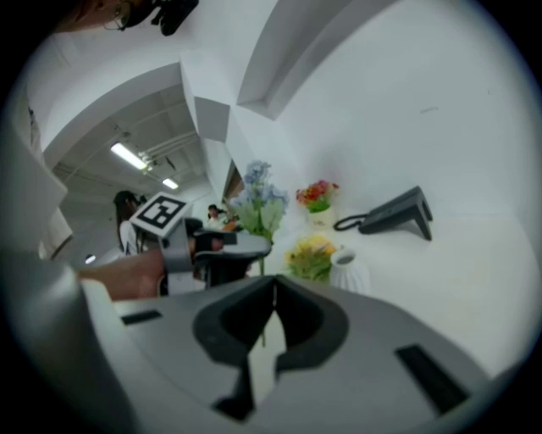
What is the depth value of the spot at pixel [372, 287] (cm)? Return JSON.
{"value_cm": 20}
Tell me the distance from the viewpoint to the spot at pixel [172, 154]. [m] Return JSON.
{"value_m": 2.69}
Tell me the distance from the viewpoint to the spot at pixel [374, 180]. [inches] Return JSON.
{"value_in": 14}
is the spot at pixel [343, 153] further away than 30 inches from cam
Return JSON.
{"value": false}
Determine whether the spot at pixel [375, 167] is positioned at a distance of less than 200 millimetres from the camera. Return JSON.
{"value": false}
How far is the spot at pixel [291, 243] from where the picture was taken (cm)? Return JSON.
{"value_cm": 52}
